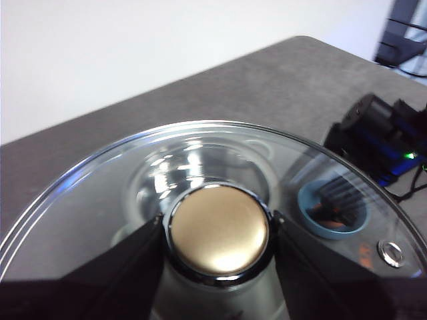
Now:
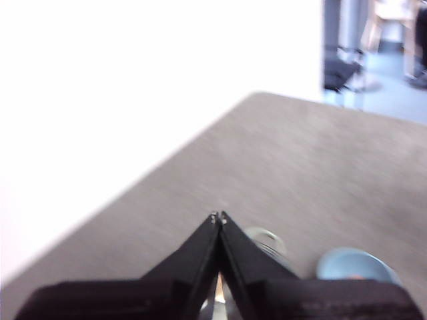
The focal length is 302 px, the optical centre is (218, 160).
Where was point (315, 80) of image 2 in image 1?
[369, 46]
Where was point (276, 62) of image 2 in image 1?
[333, 10]
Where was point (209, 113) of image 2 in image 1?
[247, 42]
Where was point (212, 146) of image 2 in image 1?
[240, 73]
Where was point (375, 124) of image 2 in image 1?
[412, 91]
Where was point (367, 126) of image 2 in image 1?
[404, 91]
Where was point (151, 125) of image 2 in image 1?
[186, 33]
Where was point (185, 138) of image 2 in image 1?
[216, 59]
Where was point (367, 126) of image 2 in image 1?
[403, 90]
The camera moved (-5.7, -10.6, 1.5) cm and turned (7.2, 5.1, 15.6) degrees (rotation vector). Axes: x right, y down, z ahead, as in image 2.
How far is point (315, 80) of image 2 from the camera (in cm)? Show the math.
In image 1: (369, 46)
Lens distortion: small
With the camera's turn undone = (369, 46) rotated by (-7.2, -5.1, -15.6) degrees = (303, 61)
Parallax in y = 61 - 80 = -19 px
Pixels from centre = 61 - 160 = -99 px
Depth = (focal length * move down - pixels from centre * move ahead) / parallax = (302 * (-10.6) - (-99) * 1.5) / (-19) = (-3201.2 - (-148.5)) / (-19) = -3052.7 / (-19) = 160.7 cm
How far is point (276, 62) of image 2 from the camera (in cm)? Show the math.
In image 1: (333, 10)
Lens distortion: small
With the camera's turn undone = (333, 10) rotated by (-7.2, -5.1, -15.6) degrees = (262, 38)
Parallax in y = 38 - 62 = -24 px
Pixels from centre = 38 - 160 = -122 px
Depth = (focal length * move down - pixels from centre * move ahead) / parallax = (302 * (-10.6) - (-122) * 1.5) / (-24) = (-3201.2 - (-183)) / (-24) = -3018.2 / (-24) = 125.8 cm
